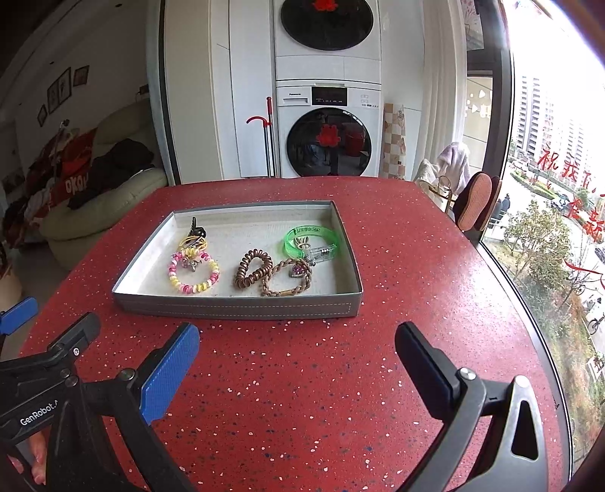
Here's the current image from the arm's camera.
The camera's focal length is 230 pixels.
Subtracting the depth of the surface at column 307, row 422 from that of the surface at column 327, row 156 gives one hundred eleven centimetres.
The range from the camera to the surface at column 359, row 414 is fifteen centimetres.
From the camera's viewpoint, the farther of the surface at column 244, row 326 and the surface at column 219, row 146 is the surface at column 219, row 146.
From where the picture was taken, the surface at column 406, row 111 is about one hundred eleven centimetres away.
